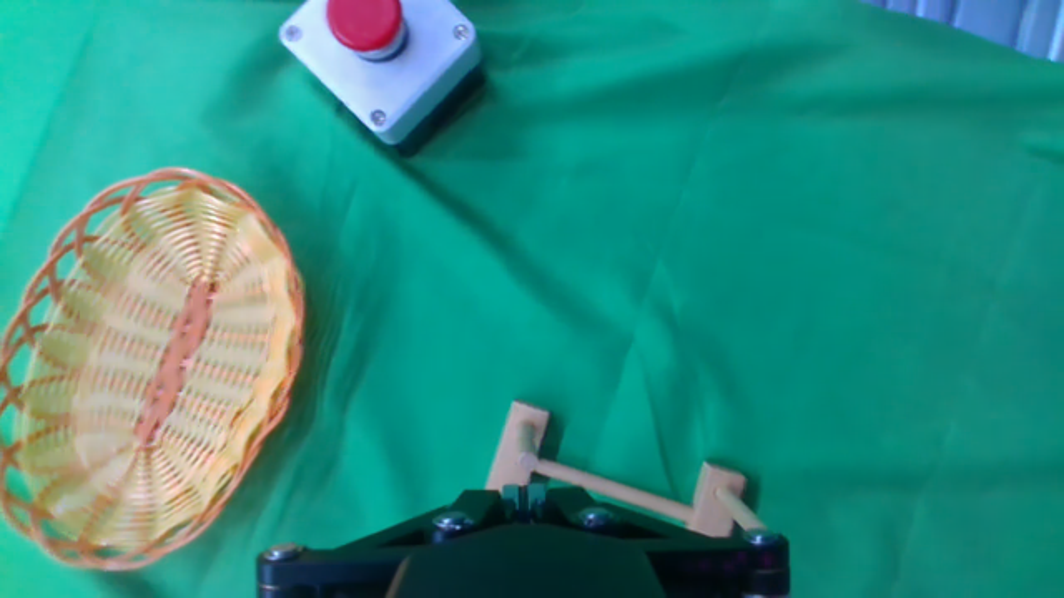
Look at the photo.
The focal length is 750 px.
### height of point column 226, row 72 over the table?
approximately 0.00 m

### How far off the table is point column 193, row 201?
approximately 0.03 m

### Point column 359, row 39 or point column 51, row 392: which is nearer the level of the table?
point column 51, row 392

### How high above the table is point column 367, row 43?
approximately 0.09 m

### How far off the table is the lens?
approximately 0.43 m

